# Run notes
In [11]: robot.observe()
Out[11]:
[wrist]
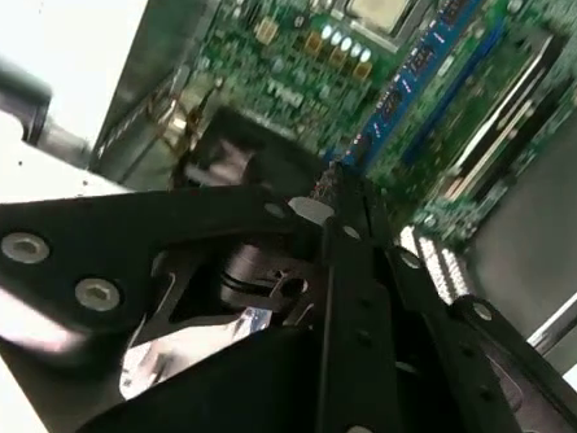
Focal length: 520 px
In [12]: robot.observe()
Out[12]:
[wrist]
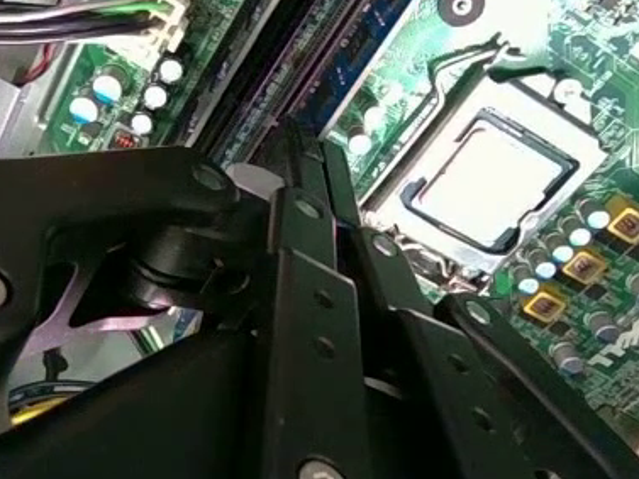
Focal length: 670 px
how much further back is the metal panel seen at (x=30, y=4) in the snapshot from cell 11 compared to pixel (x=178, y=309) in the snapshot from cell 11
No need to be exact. Estimated 10 cm.
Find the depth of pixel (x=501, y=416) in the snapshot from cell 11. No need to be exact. Roughly 8 cm.
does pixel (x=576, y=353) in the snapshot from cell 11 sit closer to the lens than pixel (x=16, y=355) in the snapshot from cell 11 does No
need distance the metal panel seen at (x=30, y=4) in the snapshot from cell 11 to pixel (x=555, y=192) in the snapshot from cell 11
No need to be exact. approx 31 cm
